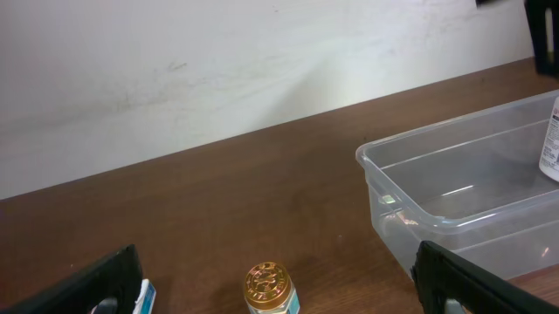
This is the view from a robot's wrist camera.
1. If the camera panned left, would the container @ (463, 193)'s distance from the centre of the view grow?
Yes.
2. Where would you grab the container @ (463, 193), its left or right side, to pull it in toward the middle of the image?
Left.
